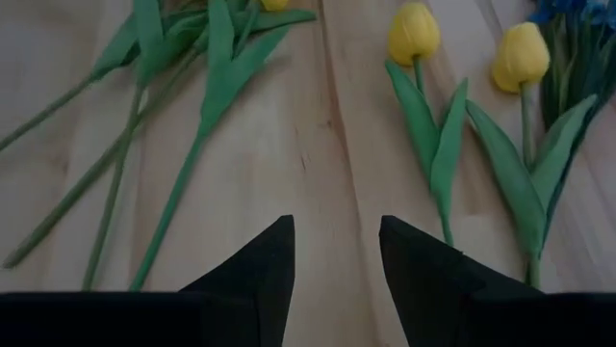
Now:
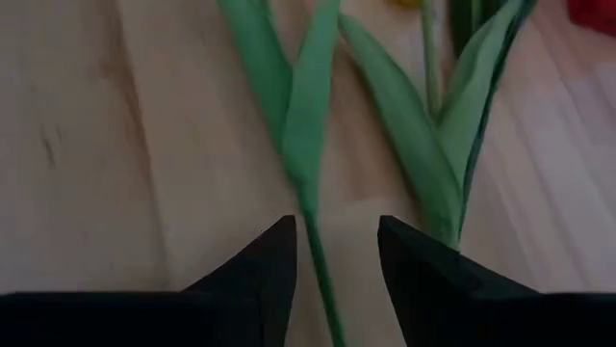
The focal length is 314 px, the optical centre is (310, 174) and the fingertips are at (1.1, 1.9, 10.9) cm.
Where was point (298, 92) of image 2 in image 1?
[442, 148]
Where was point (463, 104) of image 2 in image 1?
[549, 162]
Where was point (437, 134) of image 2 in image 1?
[530, 179]
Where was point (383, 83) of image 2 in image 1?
[494, 143]
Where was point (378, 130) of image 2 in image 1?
[489, 173]
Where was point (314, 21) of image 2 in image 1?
[452, 107]
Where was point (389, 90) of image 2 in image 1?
[498, 150]
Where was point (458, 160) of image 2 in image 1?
[544, 196]
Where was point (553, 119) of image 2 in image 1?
out of view
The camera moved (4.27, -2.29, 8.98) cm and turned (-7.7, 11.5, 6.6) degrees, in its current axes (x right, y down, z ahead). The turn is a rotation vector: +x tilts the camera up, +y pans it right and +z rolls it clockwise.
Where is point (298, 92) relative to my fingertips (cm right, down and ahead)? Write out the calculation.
Match in image 1: (442, 148)
Lens distortion: small
Without the rotation = (442, 148) rotated by (7.7, -11.5, -6.6) degrees = (369, 97)
Shift in x = 369 - 298 = 71 px
Pixels from centre = 369 - 310 = 59 px
Depth = (focal length · move right - pixels from centre · move ahead) / shift = (314 · 4.27 - 59 · 8.98) / 71 = (1340.78 - 529.82) / 71 = 810.96 / 71 = 11.4 cm
Right of the camera = (x - centre x) · depth / focal length = (298 - 310) · 11.4 / 314 = -0.4 cm
Down from the camera = (y - centre y) · depth / focal length = (92 - 174) · 11.4 / 314 = -3.0 cm
From the fingertips = (right, down, depth) - fingertips = (-0.4, -3.0, 11.4) - (1.1, 1.9, 10.9) = (-1.5, -4.9, 0.5) cm
Is that point where the fingertips would close? no
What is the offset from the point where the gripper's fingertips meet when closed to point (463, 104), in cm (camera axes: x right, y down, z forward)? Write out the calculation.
Match in image 1: (549, 162)
Lens distortion: small
Without the rotation = (549, 162) rotated by (7.7, -11.5, -6.6) degrees = (460, 102)
Shift in x = 460 - 463 = -3 px, too small to triangulate
Depth by eye ≈ 13.5 cm
Right of the camera = (x - centre x) · depth / focal length = (463 - 310) · 13.5 / 314 = 6.6 cm
Down from the camera = (y - centre y) · depth / focal length = (104 - 174) · 13.5 / 314 = -3.0 cm
From the fingertips = (right, down, depth) - fingertips = (6.6, -3.0, 13.5) - (1.1, 1.9, 10.9) = (5.5, -4.9, 2.6) cm
Is that point where the fingertips would close? no
